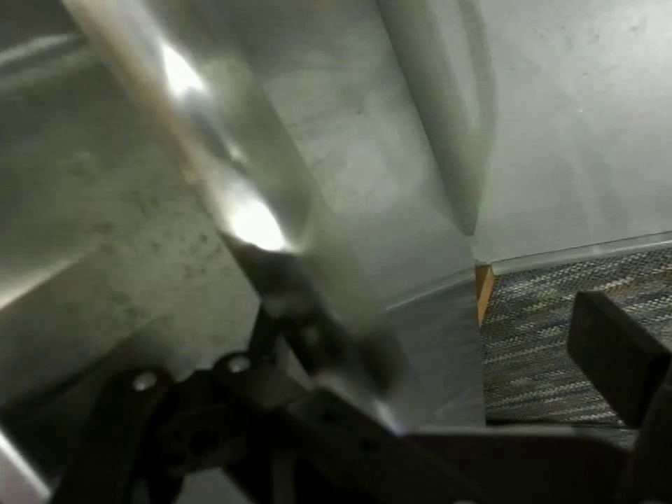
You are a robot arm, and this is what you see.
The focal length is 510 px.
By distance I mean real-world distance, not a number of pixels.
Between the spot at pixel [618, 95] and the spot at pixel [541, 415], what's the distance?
approx. 65.6 cm
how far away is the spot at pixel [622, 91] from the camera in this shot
approx. 72.2 cm
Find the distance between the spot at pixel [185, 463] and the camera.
approx. 11.0 cm
